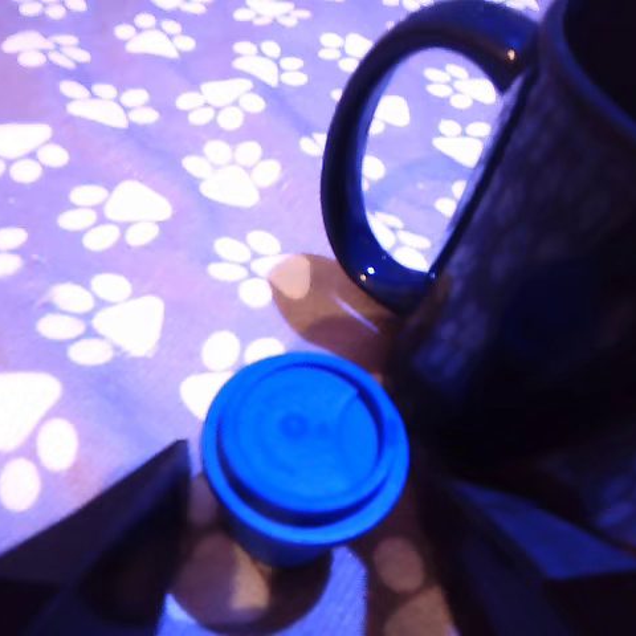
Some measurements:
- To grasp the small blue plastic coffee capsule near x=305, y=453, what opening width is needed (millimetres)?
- approximately 34 millimetres
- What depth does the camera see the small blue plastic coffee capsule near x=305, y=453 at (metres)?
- approximately 0.100 metres
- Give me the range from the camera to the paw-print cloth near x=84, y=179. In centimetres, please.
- approximately 19.2 centimetres
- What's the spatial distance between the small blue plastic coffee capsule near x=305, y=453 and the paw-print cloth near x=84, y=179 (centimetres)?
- approximately 13.2 centimetres
